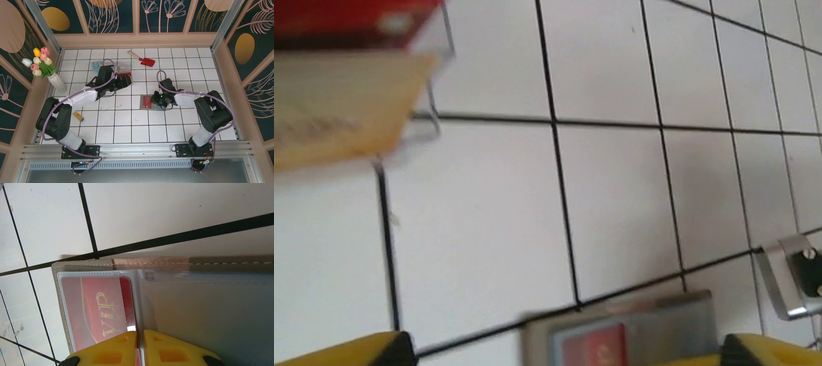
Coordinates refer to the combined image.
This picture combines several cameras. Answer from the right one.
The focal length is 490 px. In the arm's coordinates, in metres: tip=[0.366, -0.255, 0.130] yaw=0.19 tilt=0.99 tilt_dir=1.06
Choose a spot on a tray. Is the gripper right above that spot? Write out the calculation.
Tray: at (445, 38)
Going straight down, the gripper lands at: (338, 325)
Offset right in the picture ≈ 0.036 m
Offset up in the picture ≈ 0.127 m
Picture right, in the arm's axes = (cos(yaw), sin(yaw)) = (cos(0.19), sin(0.19)) = (0.982, 0.189)
Picture up, in the arm's axes = (-sin(yaw), cos(yaw)) = (-0.189, 0.982)
Move = offset right × picture right + offset up × picture up = 0.036 × (0.982, 0.189) + 0.127 × (-0.189, 0.982) = (0.011, 0.132) m
New position = tip + move = (0.366, -0.255) + (0.011, 0.132) = (0.377, -0.123) m
Distance to move = √(0.011² + 0.132²) = 0.132 m
Lined up (within 0.02 m)? 0.132 ≥ 0.02, so no
